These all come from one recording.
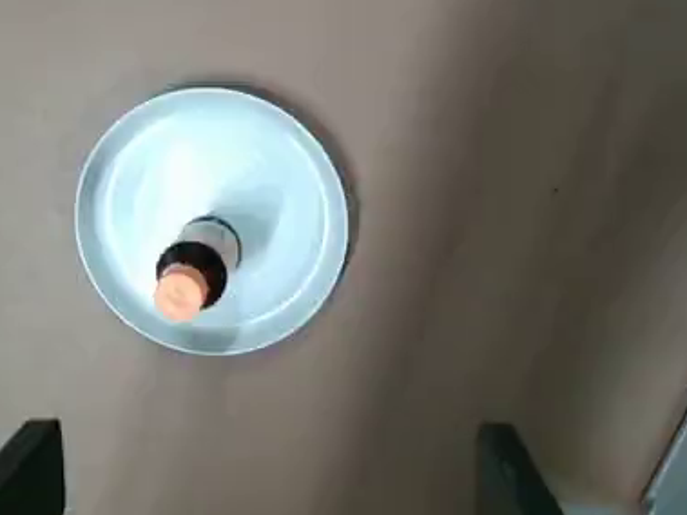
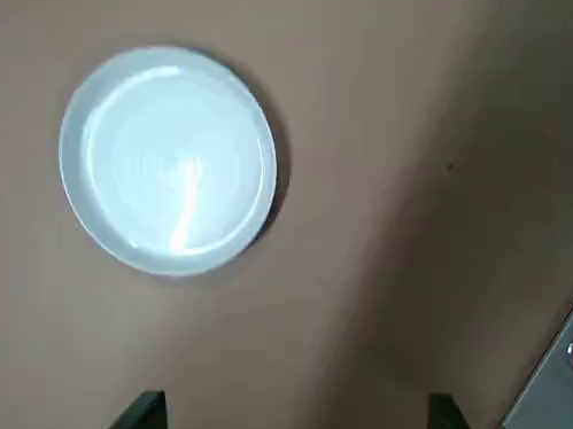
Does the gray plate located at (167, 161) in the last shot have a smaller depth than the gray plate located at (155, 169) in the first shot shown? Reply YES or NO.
YES
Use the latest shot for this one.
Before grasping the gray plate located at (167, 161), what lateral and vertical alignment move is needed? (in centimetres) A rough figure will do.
left by 13 / up by 10
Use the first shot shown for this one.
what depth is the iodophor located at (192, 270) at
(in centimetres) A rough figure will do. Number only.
40
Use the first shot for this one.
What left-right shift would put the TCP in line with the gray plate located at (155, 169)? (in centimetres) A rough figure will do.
left by 10
